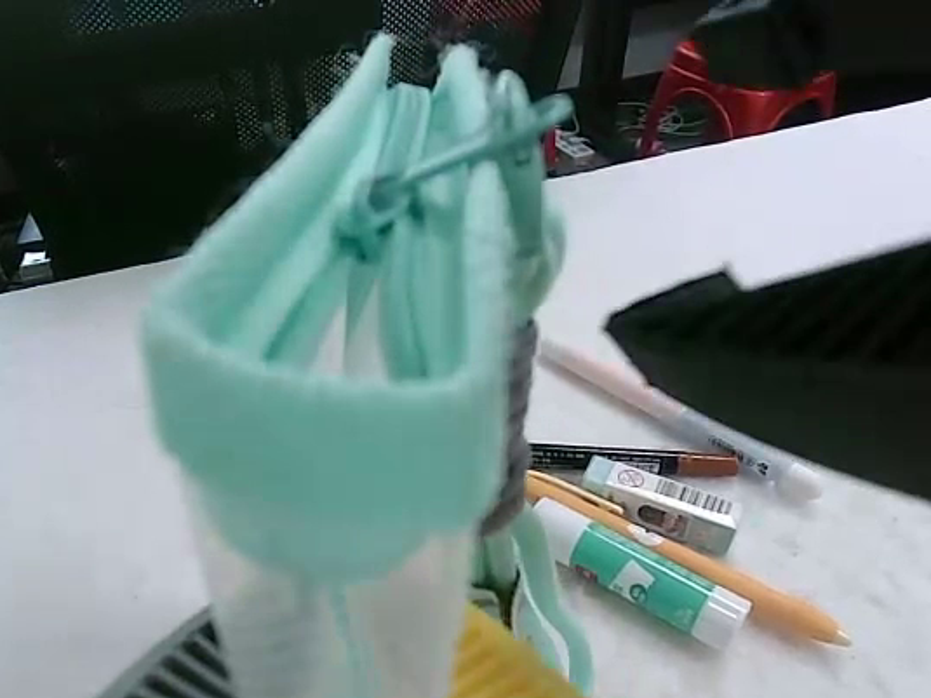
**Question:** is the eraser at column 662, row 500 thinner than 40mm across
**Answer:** yes

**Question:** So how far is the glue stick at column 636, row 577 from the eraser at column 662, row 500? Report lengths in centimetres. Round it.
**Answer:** That's roughly 4cm.

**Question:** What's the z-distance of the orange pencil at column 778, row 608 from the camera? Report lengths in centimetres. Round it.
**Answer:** Somewhere near 27cm.

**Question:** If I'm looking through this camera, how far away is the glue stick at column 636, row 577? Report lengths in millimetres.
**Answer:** Roughly 274mm.

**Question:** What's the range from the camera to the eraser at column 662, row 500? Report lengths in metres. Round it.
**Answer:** 0.30m or so.

